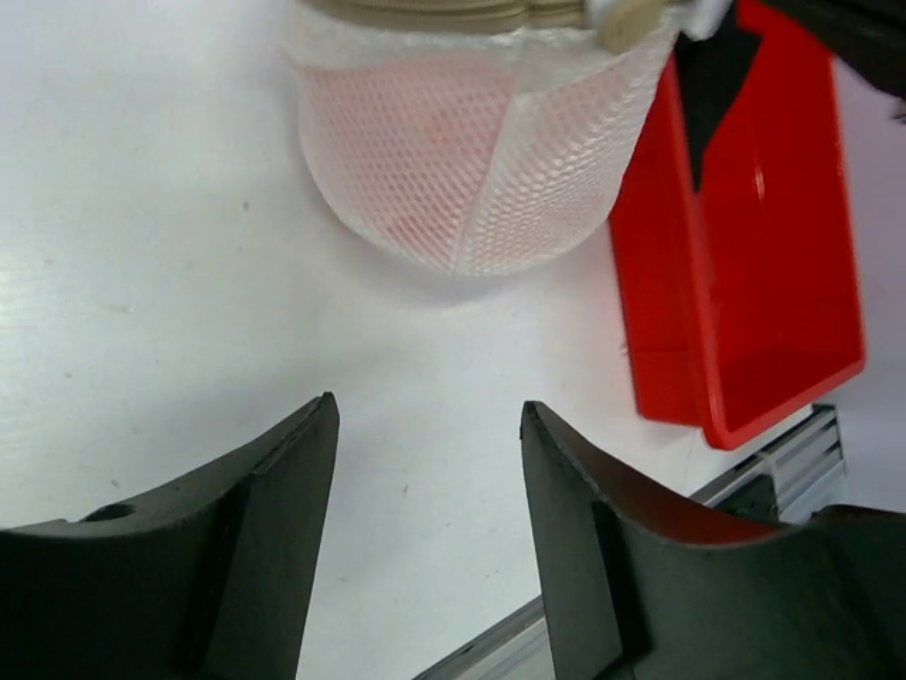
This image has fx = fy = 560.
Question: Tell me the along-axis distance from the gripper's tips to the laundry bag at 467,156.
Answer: 0.099 meters

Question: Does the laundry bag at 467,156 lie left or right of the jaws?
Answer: right

